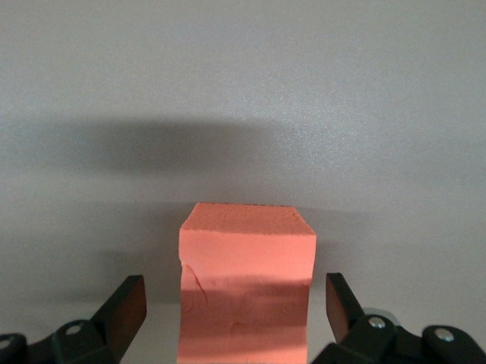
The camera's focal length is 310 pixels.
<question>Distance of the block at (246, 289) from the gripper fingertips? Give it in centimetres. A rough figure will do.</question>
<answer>3</answer>
